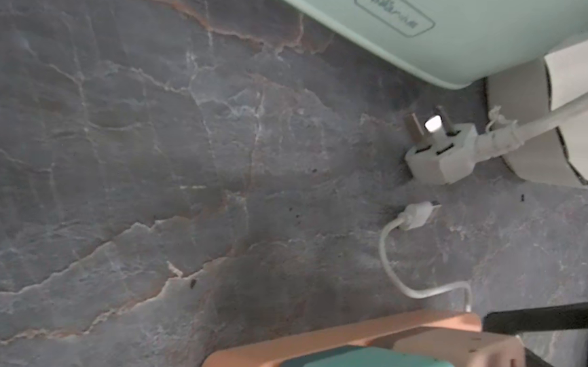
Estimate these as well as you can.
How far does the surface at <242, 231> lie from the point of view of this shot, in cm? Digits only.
18.5

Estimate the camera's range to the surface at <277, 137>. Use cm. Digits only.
20.5

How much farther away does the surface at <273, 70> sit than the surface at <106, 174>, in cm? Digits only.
5.8

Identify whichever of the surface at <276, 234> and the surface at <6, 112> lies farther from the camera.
surface at <276, 234>

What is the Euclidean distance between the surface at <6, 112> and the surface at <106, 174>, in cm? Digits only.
3.2

